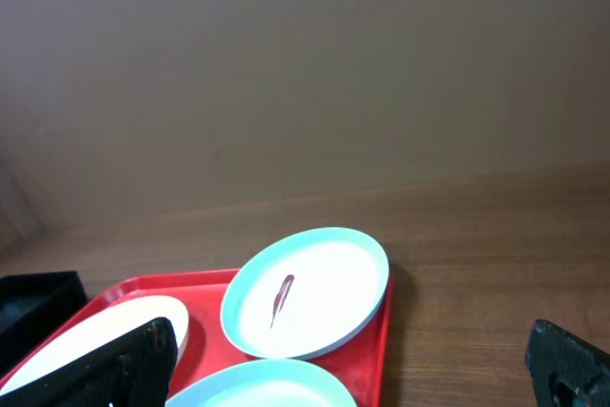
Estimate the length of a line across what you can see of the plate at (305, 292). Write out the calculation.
Physical size ≈ 17.8 cm
Opposite edges: (226, 335), (385, 255)
Size in pixels = √((385 - 226)² + (335 - 255)²) = 178 px
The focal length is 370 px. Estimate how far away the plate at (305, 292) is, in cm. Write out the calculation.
Distance from the camera = focal length · physical size / size in pixels = 370 · 17.8 / 178 = 37.0 cm
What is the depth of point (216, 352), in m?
0.361
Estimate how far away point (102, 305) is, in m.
0.482
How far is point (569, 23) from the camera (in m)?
0.473
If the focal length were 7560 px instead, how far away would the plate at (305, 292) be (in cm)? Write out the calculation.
Distance from the camera = focal length · physical size / size in pixels = 7560 · 17.8 / 178 = 756.0 cm
